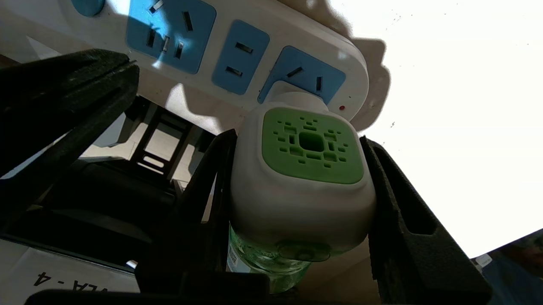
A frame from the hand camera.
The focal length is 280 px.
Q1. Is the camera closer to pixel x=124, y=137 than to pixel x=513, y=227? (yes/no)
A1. no

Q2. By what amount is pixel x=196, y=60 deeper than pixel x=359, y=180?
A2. Depth difference is 6.6 centimeters.

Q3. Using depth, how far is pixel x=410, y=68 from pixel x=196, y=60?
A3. My estimate is 11.9 centimeters.

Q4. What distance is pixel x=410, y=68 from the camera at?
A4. Roughly 15.4 centimeters.

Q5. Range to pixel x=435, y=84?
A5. 16.0 centimeters, roughly.

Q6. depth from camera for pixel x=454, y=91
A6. 16.2 centimeters, roughly.

